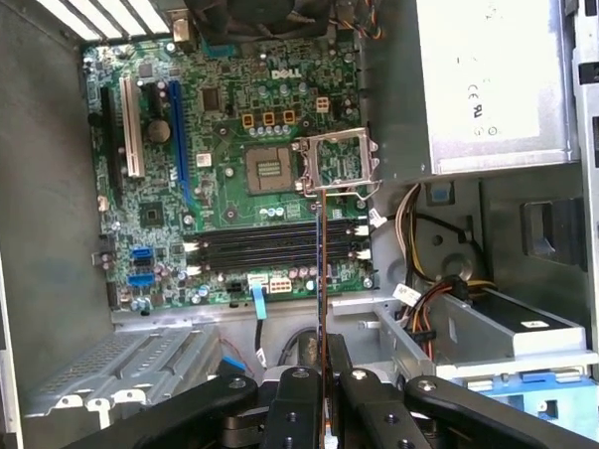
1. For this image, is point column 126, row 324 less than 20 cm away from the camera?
No
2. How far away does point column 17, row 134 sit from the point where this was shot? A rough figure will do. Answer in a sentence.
The camera is separated from point column 17, row 134 by 26 cm.
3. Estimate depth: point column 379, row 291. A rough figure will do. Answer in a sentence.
The scene depth at point column 379, row 291 is 37 cm.
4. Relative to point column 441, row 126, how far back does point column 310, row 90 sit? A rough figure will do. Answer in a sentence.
From the viewpoint, point column 310, row 90 is farther than point column 441, row 126 by approximately 14 cm.
